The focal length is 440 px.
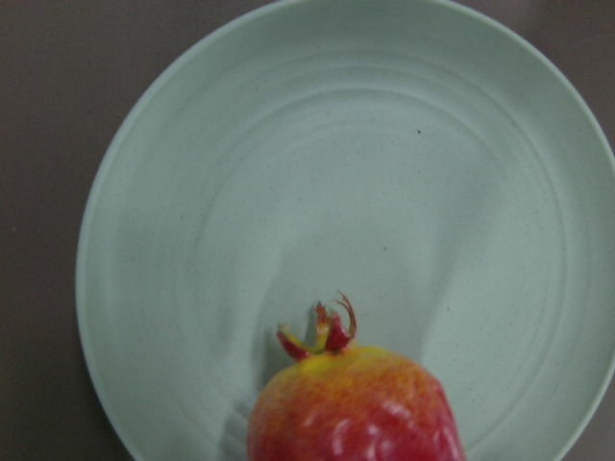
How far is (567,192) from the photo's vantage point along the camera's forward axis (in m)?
0.201

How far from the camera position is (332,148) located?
0.191 metres

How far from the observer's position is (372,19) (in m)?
0.172

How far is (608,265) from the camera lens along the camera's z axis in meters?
0.200

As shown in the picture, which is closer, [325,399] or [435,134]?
[325,399]

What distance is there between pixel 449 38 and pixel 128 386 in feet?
0.610

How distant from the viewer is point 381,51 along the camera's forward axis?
18.2 centimetres

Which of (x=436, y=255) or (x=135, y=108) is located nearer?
(x=135, y=108)

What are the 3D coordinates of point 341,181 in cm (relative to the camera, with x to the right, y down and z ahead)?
(1.5, -2.0, 19.3)

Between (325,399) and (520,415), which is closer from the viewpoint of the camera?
(325,399)

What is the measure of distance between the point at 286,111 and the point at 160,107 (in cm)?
5.0

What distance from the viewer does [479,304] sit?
21.0cm

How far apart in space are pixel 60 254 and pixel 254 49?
0.371ft

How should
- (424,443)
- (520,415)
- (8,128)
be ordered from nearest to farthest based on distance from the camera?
1. (424,443)
2. (8,128)
3. (520,415)

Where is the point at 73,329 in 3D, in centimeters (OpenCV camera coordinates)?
(-9.7, 4.2, 18.4)

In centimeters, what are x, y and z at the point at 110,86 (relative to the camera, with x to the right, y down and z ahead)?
(-8.0, -5.7, 17.8)

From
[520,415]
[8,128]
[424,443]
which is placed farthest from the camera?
[520,415]

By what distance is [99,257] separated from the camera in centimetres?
16.0

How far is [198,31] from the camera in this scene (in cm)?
18.3

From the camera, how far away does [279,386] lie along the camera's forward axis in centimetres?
16.5

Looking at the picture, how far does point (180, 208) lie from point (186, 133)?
0.030m

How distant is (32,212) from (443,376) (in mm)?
193

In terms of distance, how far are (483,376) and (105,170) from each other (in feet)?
0.615
